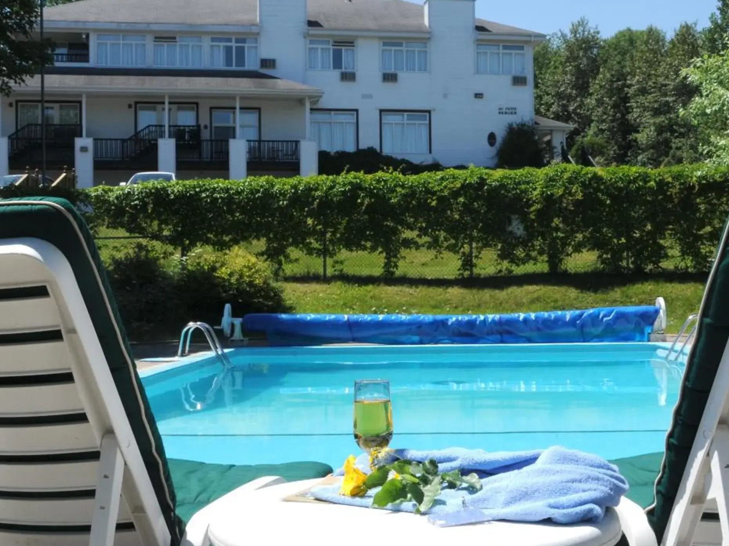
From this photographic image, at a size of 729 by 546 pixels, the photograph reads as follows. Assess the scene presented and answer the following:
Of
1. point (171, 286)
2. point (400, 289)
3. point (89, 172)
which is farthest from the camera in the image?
point (89, 172)

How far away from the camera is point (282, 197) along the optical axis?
55.1ft

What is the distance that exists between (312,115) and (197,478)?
32192 mm

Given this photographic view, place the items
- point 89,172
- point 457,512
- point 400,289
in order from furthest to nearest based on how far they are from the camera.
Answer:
point 89,172, point 400,289, point 457,512

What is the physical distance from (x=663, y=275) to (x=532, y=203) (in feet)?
8.88

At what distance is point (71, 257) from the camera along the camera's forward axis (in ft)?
6.95

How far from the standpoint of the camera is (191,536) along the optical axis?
8.15 feet

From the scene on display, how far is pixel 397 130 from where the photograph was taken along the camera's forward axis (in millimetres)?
35135

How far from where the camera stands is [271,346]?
12379mm

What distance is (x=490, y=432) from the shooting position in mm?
7795

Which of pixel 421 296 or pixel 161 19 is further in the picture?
pixel 161 19

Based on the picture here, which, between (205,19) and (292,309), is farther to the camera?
(205,19)

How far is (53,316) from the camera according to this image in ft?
7.08

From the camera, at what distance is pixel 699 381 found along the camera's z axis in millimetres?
2289

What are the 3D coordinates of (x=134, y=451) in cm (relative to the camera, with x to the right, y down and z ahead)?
(-56, 43, 231)

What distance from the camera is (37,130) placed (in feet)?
108

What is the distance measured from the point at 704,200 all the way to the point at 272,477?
1558cm

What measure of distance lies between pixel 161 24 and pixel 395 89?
28.6ft

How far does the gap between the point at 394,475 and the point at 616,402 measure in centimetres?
770

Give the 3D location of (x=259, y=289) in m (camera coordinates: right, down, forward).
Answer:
(-1.56, 0.25, 14.12)

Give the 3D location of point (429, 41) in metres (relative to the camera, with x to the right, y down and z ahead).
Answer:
(2.41, -8.63, 35.01)

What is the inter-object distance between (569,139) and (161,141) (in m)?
25.7

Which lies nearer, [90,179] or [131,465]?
[131,465]
